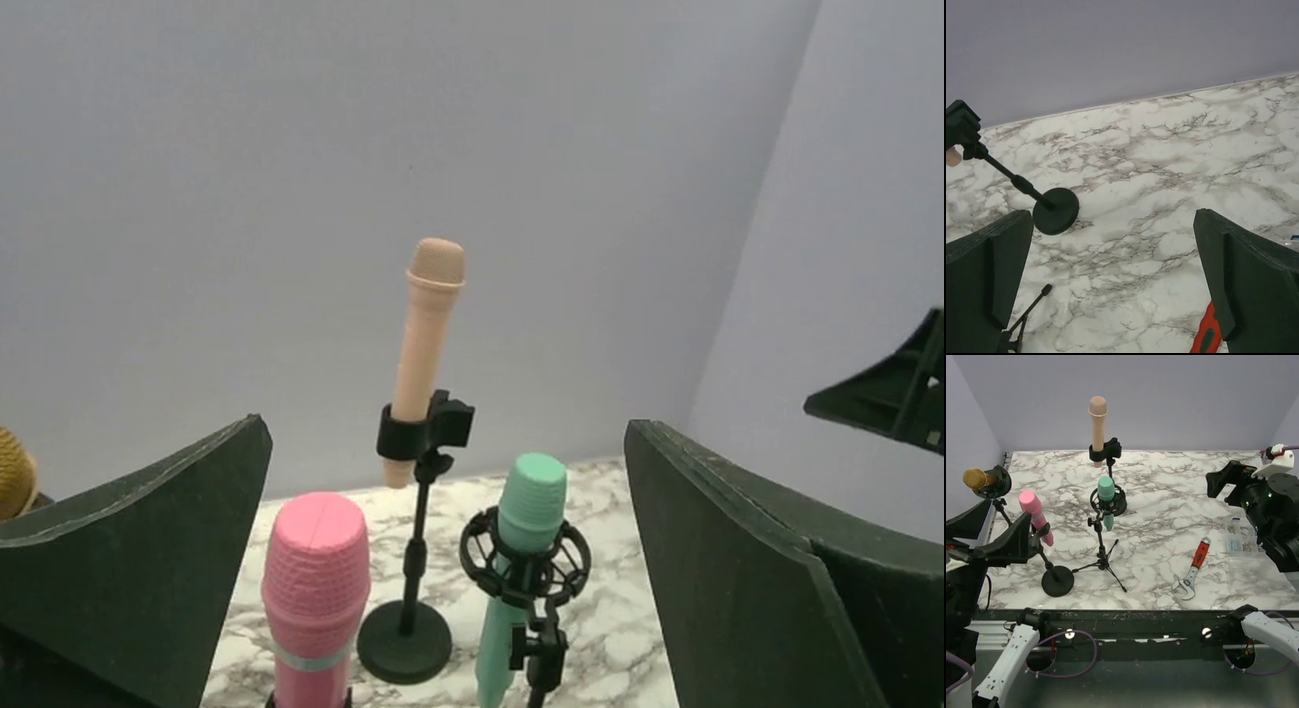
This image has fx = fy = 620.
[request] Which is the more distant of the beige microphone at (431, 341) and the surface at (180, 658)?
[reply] beige microphone at (431, 341)
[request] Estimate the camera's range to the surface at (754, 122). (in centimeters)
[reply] 98
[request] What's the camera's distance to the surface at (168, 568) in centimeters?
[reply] 10
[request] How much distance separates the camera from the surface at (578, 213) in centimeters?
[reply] 92
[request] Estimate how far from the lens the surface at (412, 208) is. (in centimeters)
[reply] 82
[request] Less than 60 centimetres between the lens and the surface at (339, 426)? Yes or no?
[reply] No
